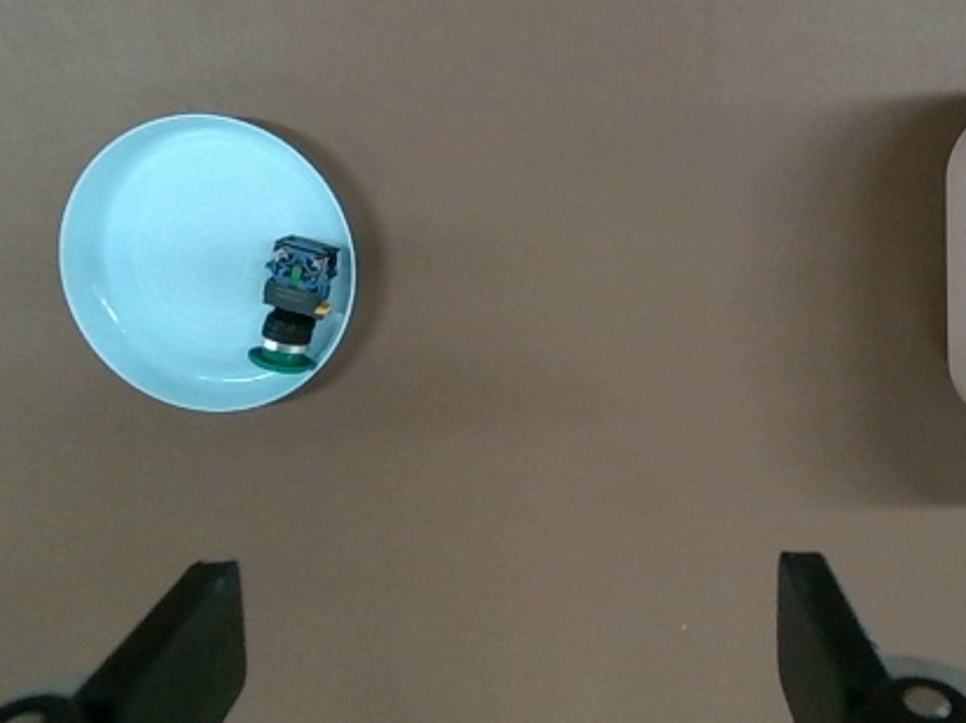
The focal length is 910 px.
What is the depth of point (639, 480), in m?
0.579
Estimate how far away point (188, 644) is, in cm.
12.8
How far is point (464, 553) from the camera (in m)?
0.594
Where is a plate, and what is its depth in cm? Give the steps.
Pixel: (174, 221)
Endpoints: (59, 263), (354, 263)
Apparent size = 354 - 59 = 295 px
Physical size ~ 18.6 cm
Depth = focal length * physical size / apparent size = 910 * 18.6 / 295 = 57.4 cm
